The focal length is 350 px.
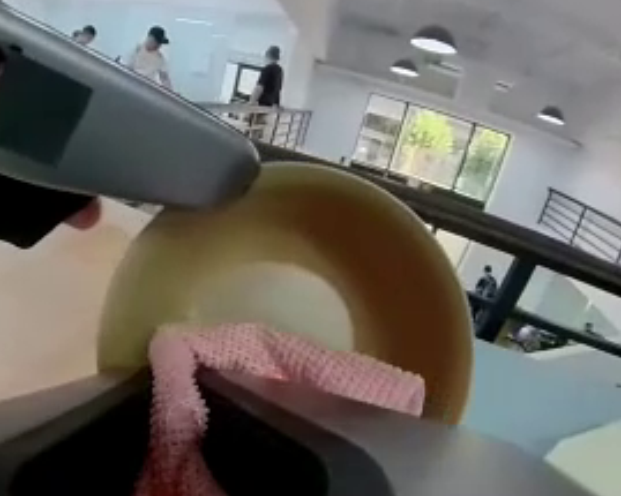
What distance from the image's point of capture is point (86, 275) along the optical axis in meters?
0.617

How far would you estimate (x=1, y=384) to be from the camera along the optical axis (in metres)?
0.355

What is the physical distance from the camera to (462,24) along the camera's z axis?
19.319 ft

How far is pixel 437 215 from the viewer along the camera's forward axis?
40.40 inches

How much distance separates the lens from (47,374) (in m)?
0.411

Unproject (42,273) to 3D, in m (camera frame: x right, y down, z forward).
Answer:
(-0.533, 0.072, 0.576)

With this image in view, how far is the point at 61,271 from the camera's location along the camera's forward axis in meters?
0.604

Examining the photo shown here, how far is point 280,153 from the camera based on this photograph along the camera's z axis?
1.036 meters

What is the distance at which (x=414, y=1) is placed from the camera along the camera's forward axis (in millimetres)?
5452

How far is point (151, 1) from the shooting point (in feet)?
15.500
